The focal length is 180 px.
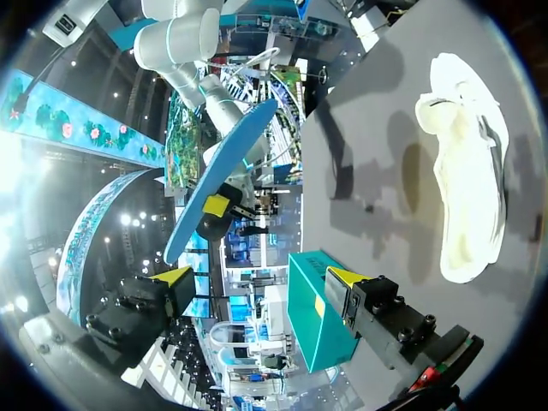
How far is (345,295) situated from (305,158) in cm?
88.2

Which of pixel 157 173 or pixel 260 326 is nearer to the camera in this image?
pixel 260 326

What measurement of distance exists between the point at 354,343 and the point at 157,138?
664.3 centimetres

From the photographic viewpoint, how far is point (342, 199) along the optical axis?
1.794 ft

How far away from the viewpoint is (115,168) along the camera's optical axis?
3.614 meters

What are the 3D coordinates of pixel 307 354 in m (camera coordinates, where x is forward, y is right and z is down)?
(0.440, 0.131, 0.494)

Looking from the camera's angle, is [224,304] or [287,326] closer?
[287,326]

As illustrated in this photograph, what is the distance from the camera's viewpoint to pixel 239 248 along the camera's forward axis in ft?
21.127

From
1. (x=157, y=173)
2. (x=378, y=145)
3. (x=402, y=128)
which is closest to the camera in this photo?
(x=402, y=128)

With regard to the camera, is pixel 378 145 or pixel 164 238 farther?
pixel 164 238

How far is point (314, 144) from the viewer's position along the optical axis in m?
0.757

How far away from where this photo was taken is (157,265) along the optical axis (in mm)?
5404

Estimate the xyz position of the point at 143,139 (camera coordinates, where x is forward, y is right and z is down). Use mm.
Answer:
(4155, -3676, -1915)

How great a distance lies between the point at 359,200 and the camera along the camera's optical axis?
45.3cm

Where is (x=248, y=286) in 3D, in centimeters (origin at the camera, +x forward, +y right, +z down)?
(619.1, -72.6, 299.7)

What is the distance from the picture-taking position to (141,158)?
13.926 ft

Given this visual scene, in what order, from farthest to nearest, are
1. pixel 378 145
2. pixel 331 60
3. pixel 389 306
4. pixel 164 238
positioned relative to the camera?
pixel 164 238
pixel 331 60
pixel 378 145
pixel 389 306

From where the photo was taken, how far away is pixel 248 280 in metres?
6.319

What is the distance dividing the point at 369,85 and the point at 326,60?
2.321 meters

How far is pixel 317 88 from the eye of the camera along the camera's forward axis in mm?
2235

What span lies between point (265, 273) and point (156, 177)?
5.159m

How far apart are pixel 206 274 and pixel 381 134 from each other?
7.069m

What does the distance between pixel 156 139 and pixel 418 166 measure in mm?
6521
